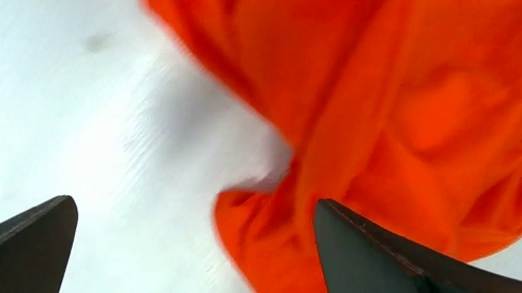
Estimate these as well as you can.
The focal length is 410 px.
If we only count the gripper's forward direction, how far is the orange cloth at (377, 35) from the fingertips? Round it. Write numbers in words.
Five inches.
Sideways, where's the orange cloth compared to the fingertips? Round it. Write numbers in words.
Right by four inches.
